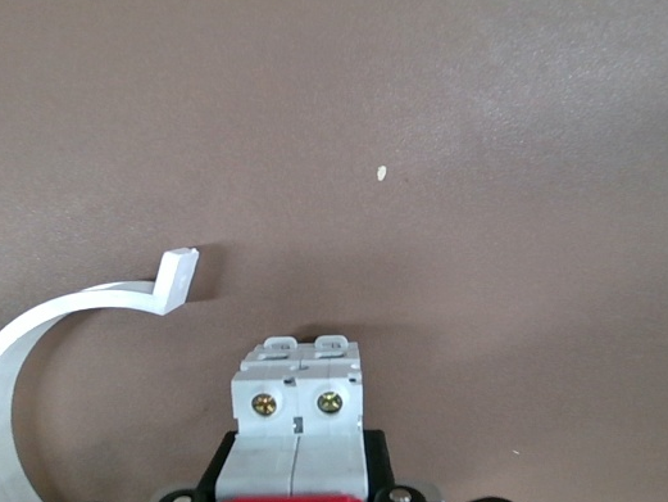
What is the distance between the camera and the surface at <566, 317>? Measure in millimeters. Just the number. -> 179
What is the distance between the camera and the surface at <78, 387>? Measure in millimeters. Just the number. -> 190
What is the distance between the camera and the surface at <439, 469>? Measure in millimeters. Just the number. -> 186
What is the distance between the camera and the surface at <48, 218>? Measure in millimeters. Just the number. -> 185
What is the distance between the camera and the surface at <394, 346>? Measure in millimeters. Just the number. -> 182
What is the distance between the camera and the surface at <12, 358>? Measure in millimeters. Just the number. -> 179
